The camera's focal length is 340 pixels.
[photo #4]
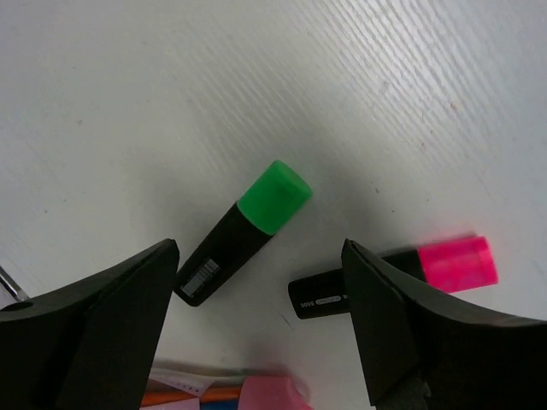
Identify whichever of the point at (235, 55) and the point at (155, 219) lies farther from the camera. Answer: point at (155, 219)
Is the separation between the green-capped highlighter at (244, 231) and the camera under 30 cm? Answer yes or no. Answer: yes
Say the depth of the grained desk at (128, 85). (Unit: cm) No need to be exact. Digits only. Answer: 18
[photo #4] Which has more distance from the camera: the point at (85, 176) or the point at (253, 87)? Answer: point at (85, 176)
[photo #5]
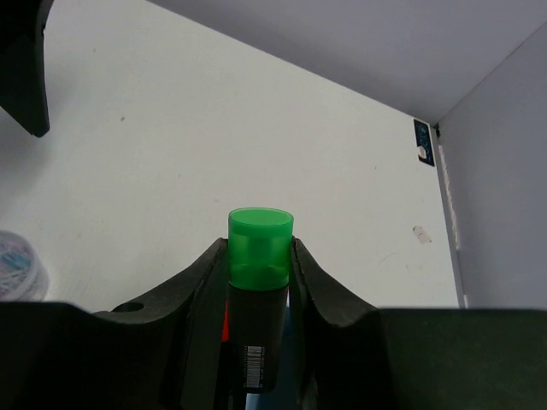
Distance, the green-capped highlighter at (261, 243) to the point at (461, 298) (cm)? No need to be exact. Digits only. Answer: 47
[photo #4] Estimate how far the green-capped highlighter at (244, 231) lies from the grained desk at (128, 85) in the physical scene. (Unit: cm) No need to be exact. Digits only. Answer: 10
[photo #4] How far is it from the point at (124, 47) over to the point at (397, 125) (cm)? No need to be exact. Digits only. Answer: 15
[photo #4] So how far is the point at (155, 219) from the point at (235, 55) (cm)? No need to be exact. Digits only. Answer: 11
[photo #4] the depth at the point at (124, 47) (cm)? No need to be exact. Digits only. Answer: 18
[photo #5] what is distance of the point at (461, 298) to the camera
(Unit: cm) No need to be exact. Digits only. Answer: 49
